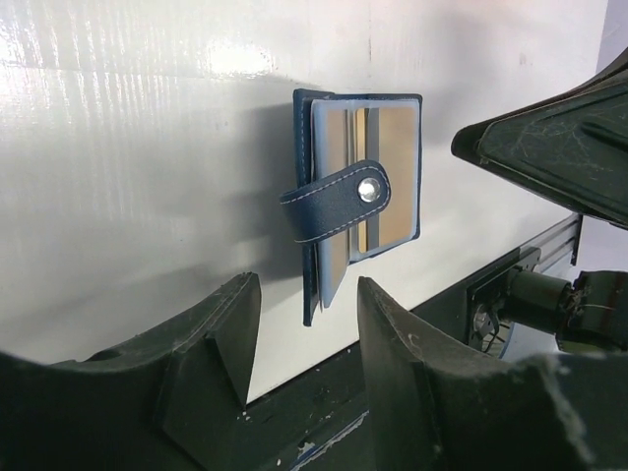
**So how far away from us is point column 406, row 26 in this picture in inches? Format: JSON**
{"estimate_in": 9.6}

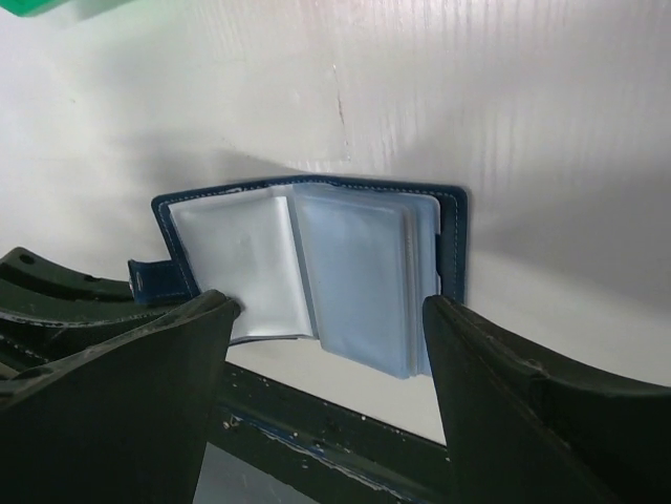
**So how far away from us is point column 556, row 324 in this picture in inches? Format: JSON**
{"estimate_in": 6.6}

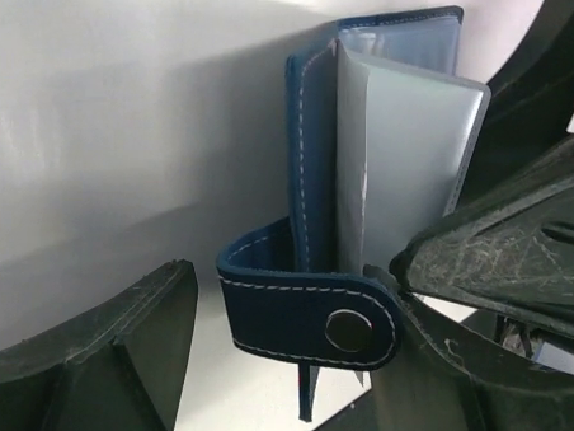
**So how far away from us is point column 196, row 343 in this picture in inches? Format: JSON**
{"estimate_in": 6.7}

